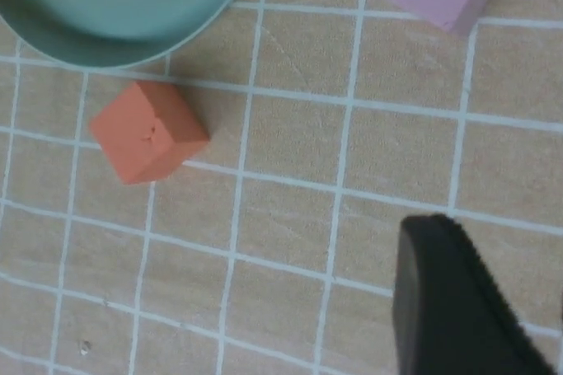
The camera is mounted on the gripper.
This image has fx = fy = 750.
Query: From where this photo was taken, how far away is the orange-red cube at (x=147, y=131)?
Result: ~35.0 cm
Query: Any idea how wide the orange-red cube at (x=147, y=131) is?
Result: ~4.8 cm
